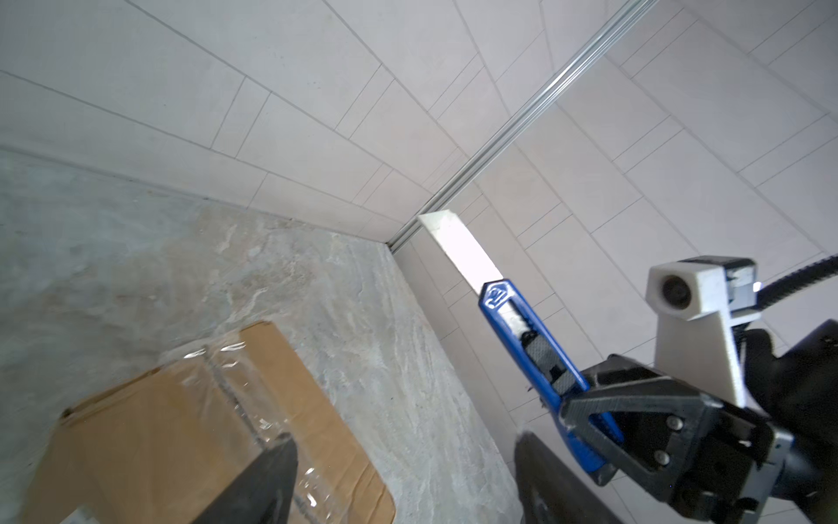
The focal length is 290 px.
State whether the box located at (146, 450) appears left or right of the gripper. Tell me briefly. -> The lateral correction needed for the box located at (146, 450) is to the left.
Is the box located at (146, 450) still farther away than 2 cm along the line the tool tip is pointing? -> Yes.
